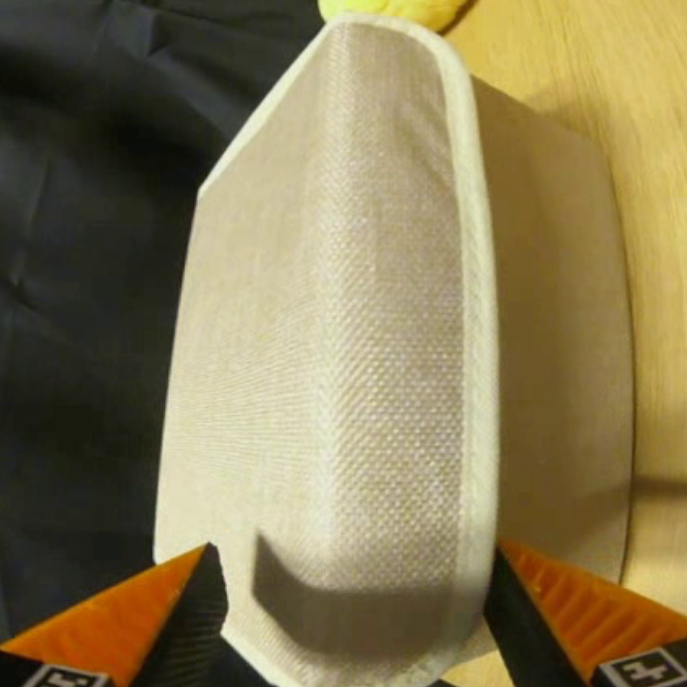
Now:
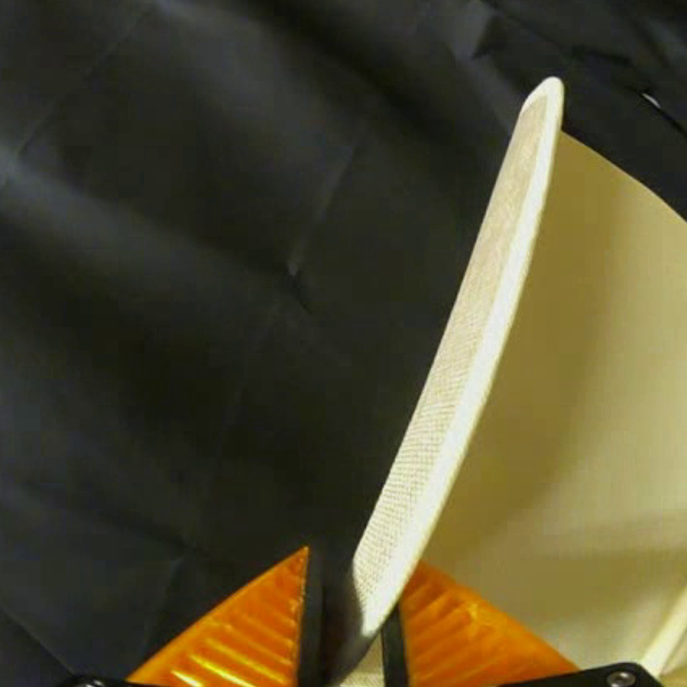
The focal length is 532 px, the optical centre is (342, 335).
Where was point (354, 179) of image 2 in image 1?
[49, 194]
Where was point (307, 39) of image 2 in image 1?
[0, 88]
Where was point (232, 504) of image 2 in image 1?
[19, 476]
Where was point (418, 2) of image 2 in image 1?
[93, 24]
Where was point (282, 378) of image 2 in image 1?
[25, 367]
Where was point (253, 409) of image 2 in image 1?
[10, 397]
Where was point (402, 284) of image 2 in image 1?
[104, 268]
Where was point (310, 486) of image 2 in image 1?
[73, 450]
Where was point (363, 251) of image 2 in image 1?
[66, 251]
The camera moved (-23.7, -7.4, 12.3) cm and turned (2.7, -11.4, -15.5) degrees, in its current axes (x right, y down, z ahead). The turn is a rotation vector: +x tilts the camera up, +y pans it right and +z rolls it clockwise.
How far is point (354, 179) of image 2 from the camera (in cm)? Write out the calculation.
In image 1: (49, 194)
Lens distortion: too large to triangulate
Depth ≈ 65.5 cm
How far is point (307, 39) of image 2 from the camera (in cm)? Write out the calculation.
In image 1: (0, 88)
Lens distortion: too large to triangulate
Depth ≈ 65.1 cm
